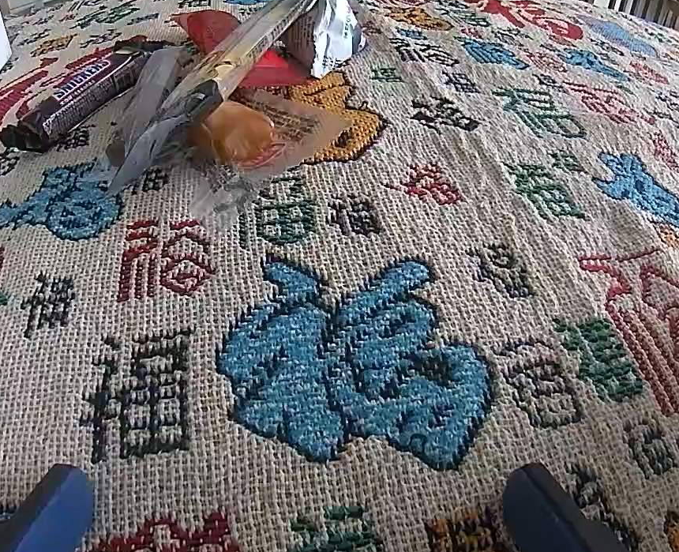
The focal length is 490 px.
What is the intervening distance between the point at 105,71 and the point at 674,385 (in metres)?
0.28

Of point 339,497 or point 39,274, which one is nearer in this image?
point 339,497

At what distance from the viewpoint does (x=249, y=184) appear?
0.18 meters

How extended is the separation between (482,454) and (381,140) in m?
0.14

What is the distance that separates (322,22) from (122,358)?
19.7 cm

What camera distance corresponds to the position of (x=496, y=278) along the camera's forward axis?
0.15 meters

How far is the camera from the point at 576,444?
0.380 feet

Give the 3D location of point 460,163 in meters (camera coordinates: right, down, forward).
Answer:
(0.051, -0.048, 0.198)

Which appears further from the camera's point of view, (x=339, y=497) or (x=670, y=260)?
(x=670, y=260)

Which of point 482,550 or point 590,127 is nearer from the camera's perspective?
point 482,550

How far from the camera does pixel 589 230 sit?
17.7 centimetres

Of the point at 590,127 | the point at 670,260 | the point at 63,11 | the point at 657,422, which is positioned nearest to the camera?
the point at 657,422

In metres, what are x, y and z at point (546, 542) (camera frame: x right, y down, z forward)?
(0.043, 0.052, 0.081)

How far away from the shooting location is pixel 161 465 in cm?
10.6

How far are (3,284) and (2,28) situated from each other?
10.85 inches

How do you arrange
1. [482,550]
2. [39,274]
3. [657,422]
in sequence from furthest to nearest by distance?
[39,274] > [657,422] > [482,550]

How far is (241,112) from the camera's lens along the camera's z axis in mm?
170

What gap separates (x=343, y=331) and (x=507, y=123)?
6.09 inches

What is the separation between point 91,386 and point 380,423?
0.258 feet

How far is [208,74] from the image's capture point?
6.68 inches

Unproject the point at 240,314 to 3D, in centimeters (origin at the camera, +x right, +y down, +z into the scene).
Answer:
(-2.9, 1.1, 13.8)

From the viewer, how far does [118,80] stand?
0.23 meters

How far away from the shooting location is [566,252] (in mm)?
167
